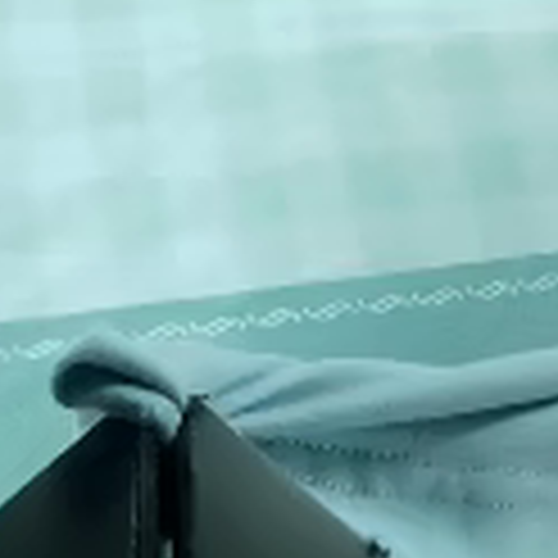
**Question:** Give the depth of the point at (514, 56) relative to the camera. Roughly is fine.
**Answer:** 74 cm

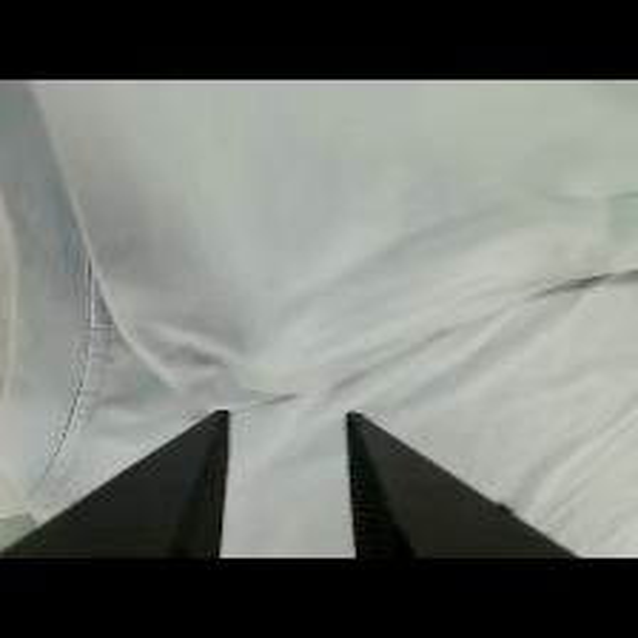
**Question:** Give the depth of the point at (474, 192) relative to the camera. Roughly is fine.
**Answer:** 25 cm

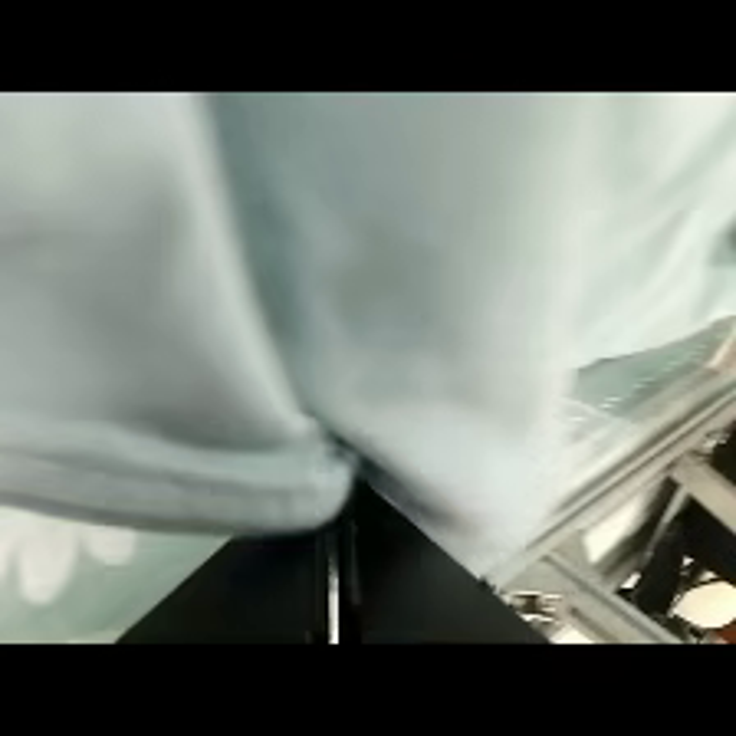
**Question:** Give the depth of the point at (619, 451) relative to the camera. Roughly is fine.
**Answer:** 46 cm

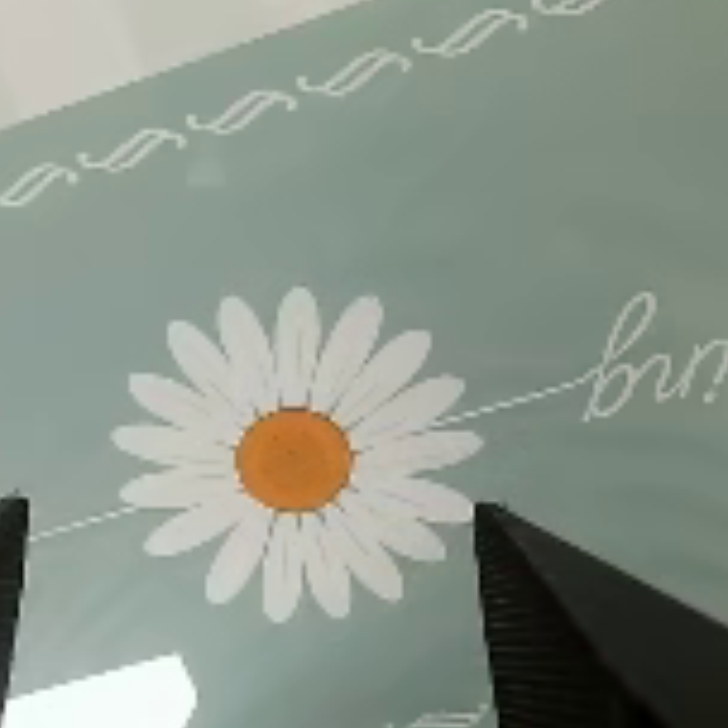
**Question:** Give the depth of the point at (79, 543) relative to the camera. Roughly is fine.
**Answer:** 39 cm

